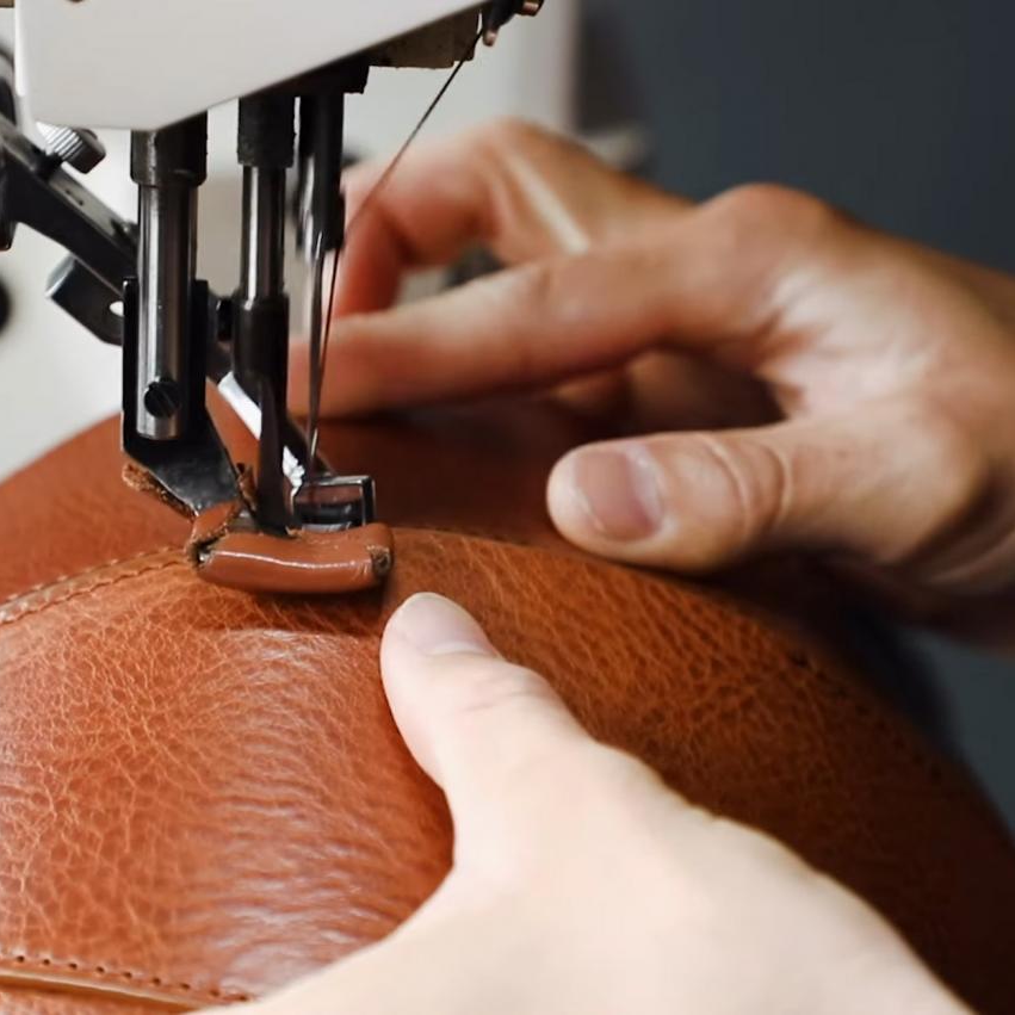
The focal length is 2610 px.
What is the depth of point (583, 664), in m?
0.386
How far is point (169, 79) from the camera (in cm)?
36.5
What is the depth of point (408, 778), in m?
0.364
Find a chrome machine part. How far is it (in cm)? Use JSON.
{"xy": [266, 297], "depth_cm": 40.0}
